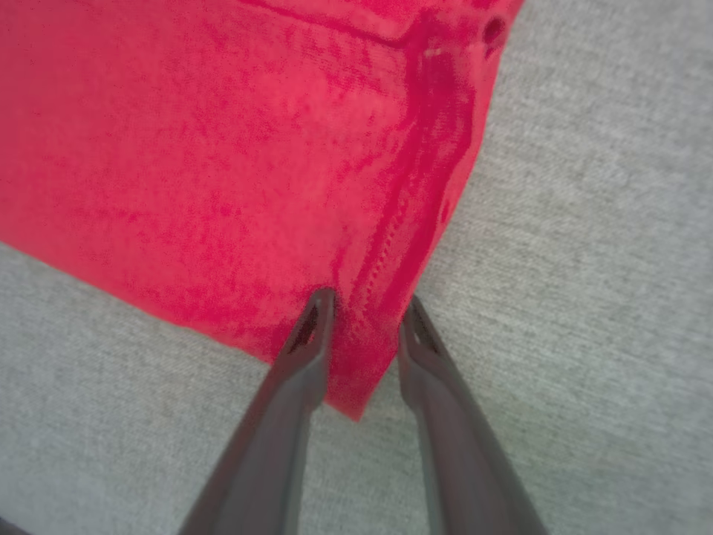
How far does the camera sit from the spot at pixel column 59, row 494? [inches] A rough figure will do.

5 in

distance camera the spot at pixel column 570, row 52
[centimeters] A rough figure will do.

9 cm

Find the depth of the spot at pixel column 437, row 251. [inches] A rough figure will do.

4 in

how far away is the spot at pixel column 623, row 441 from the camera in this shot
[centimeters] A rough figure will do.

10 cm

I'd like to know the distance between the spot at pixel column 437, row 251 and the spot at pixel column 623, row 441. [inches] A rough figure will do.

3 in

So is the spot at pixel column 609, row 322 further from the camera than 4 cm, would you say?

yes

